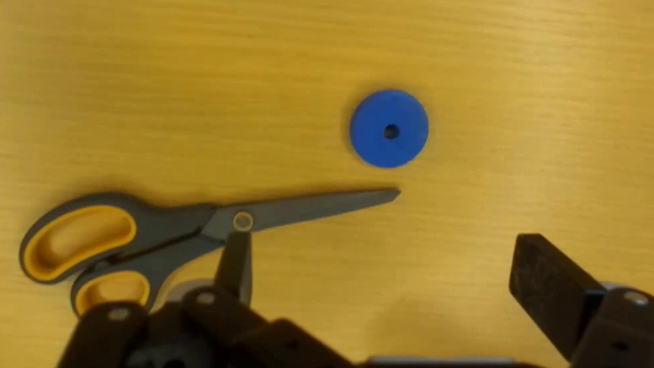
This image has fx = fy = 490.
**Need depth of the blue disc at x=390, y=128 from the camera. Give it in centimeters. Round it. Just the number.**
24

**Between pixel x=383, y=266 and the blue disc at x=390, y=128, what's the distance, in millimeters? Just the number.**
78

